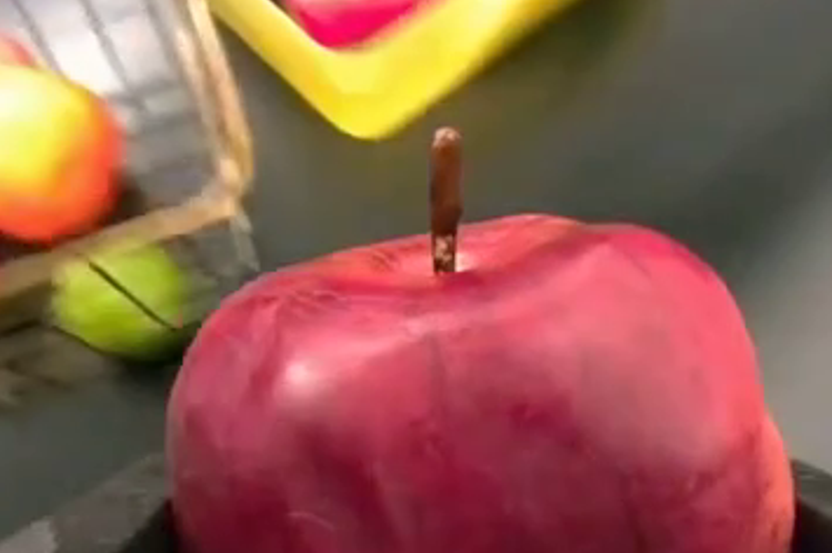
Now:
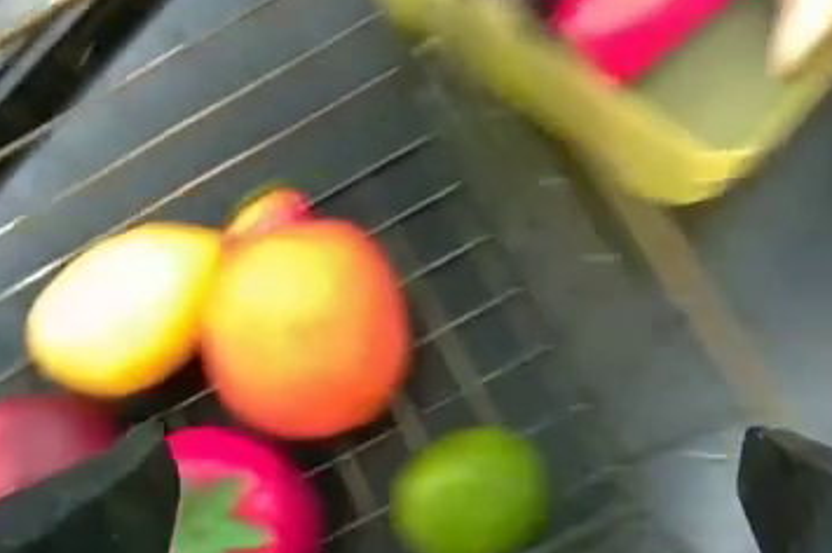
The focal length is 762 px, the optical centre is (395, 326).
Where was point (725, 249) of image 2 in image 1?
[385, 171]
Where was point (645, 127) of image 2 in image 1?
[306, 42]
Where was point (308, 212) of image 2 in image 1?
hidden
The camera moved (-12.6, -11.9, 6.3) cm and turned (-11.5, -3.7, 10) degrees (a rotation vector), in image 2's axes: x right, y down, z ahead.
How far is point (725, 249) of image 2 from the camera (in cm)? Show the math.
Same point in image 1: (385, 171)
Lens distortion: small
Corrected for the turn = (385, 171) rotated by (11.5, 3.7, -10) degrees = (393, 3)
Disparity in x = 393 - 725 = -332 px
Pixels from centre = 393 - 395 = -2 px
Depth = (focal length * move right - pixels from centre * move ahead) / disparity = (762 * (-12.6) - (-2) * 6.3) / (-332) = (-9601.2 - (-12.6)) / (-332) = -9588.6 / (-332) = 28.9 cm
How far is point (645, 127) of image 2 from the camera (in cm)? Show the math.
Same point in image 1: (306, 42)
Lens distortion: small
Corrected for the turn = (306, 42) rotated by (11.5, 3.7, -10) degrees = (283, -127)
Disparity in x = 283 - 645 = -362 px
Pixels from centre = 283 - 395 = -112 px
Depth = (focal length * move right - pixels from centre * move ahead) / disparity = (762 * (-12.6) - (-112) * 6.3) / (-362) = (-9601.2 - (-705.6)) / (-362) = -8895.6 / (-362) = 24.6 cm
